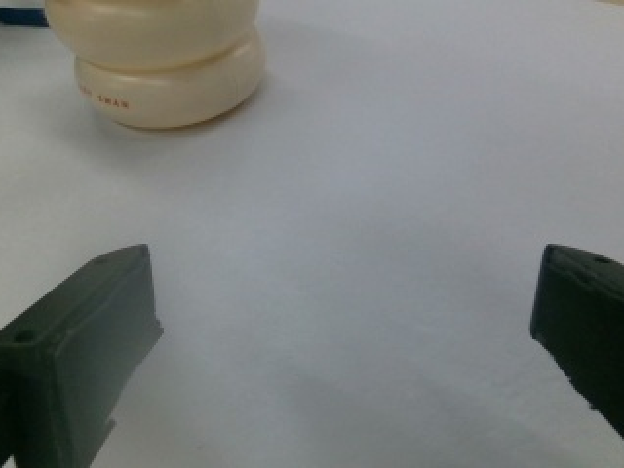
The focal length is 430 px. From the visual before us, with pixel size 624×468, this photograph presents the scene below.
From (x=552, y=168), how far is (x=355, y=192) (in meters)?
0.090

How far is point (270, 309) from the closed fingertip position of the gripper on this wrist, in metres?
0.045

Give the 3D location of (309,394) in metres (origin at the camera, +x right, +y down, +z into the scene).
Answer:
(-0.001, 0.048, 0.126)

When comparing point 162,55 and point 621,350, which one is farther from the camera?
point 162,55

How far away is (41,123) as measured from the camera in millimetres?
229

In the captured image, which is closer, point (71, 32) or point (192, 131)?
point (71, 32)

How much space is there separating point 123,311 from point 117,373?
0.44 inches

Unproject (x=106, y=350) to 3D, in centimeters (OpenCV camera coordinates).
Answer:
(-3.5, 2.0, 7.2)

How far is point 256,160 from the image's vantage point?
0.201 meters

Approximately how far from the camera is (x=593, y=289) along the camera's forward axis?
7.3cm

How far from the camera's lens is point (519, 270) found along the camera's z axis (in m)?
0.155

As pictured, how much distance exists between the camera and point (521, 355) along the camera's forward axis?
0.435 feet

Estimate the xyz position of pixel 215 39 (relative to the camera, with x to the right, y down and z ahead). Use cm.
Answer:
(-4.4, -8.9, 19.3)

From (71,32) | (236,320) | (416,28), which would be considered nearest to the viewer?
(236,320)

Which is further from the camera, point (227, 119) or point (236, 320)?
point (227, 119)

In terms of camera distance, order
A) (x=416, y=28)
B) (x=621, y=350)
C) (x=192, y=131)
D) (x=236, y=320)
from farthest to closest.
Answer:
(x=416, y=28) → (x=192, y=131) → (x=236, y=320) → (x=621, y=350)

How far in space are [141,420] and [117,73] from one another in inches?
6.04

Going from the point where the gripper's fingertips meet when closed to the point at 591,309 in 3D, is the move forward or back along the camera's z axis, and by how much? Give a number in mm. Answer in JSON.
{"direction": "back", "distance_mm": 39}

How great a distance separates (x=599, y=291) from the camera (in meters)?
0.072

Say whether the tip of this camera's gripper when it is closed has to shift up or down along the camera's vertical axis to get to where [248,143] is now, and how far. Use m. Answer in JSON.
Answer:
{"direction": "up", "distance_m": 0.052}

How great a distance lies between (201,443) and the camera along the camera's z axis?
0.386ft

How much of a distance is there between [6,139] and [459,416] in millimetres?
248

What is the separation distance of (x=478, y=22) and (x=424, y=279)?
0.763ft

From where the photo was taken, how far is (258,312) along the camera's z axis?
0.478ft

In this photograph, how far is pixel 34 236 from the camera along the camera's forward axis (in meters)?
0.172

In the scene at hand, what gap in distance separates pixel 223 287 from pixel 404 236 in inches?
2.84

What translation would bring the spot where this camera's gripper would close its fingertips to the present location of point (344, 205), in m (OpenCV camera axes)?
(0.006, -0.018, 0.067)
